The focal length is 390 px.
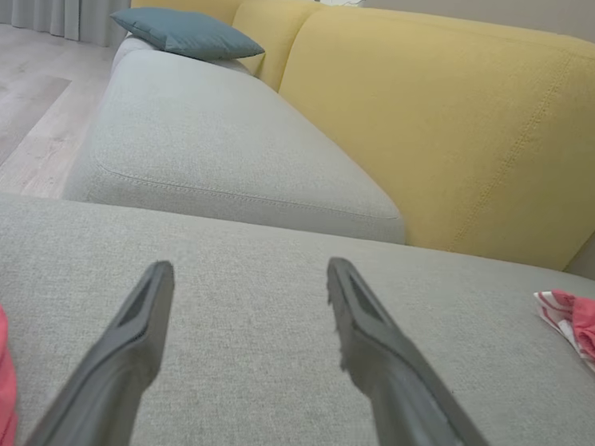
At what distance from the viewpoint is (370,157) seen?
36.23 inches

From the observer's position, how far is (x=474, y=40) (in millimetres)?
748

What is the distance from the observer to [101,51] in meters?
2.919

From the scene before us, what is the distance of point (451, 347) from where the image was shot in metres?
0.312

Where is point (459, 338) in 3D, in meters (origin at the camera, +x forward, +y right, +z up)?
(0.328, 0.130, -0.094)

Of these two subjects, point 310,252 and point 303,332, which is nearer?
point 303,332

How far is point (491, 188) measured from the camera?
0.660 meters

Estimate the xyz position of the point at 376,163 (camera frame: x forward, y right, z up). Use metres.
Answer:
(0.899, 0.172, 0.130)

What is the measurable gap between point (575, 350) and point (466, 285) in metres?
0.107

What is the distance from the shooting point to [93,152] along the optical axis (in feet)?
1.793

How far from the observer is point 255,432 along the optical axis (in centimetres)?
19.4

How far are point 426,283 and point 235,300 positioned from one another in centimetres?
21.2

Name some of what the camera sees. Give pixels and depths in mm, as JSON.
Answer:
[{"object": "yellow backrest", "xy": [456, 116], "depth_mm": 717}, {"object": "blue pillow", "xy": [183, 31], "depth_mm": 1482}]

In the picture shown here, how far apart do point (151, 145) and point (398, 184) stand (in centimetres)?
48.9

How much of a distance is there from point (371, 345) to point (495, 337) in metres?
0.319

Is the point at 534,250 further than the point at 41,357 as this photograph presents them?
Yes

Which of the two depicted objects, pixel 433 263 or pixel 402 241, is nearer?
pixel 433 263

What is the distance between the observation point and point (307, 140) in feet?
2.793
